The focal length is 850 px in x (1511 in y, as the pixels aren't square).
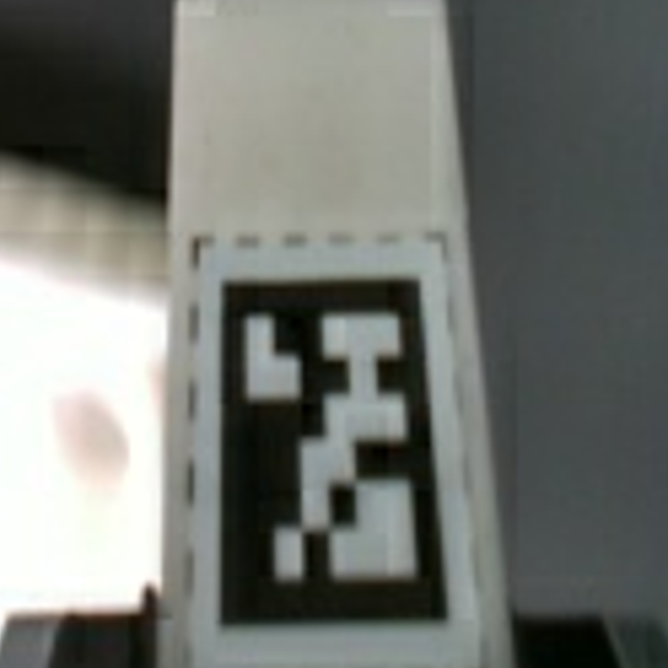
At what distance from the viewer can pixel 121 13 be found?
0.605ft

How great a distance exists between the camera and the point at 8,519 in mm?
210

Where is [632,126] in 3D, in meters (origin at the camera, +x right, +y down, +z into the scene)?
(0.070, -0.028, 0.206)

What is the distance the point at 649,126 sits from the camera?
20.6cm

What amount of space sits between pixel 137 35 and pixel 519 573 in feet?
0.420

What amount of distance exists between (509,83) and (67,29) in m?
0.101

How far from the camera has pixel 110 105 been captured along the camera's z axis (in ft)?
0.620

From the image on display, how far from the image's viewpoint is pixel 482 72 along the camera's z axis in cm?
19.8

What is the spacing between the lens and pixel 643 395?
225 mm

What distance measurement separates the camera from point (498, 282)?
0.212 m

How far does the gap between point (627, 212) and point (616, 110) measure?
15 mm

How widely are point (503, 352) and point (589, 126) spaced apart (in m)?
0.037

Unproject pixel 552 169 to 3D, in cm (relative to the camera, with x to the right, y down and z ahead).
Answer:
(5.2, -2.2, 20.6)

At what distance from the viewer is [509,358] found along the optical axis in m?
0.218

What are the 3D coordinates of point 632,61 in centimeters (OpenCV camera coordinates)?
(6.9, -3.6, 20.2)

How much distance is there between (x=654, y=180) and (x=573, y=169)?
2.0 cm

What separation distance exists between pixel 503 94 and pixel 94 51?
0.094 m

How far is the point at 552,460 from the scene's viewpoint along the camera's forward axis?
22.7cm
